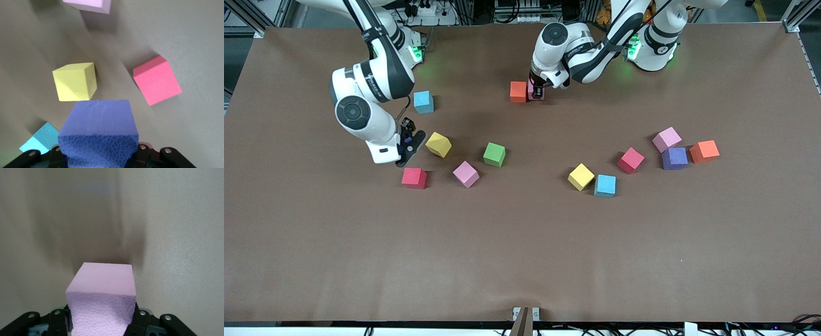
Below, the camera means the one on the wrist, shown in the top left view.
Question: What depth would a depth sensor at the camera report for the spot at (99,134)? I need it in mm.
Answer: 100 mm

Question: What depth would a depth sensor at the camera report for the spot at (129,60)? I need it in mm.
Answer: 273 mm

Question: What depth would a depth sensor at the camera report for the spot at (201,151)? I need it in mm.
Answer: 318 mm

